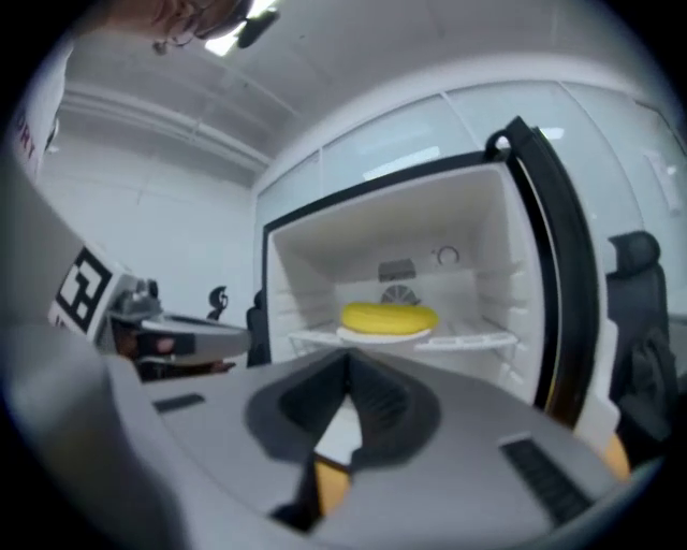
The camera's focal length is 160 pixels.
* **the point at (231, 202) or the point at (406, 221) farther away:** The point at (231, 202)
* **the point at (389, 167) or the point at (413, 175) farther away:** The point at (389, 167)
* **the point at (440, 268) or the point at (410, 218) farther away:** The point at (440, 268)
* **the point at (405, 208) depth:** 21.1 centimetres
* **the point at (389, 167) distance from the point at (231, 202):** 182.5 centimetres
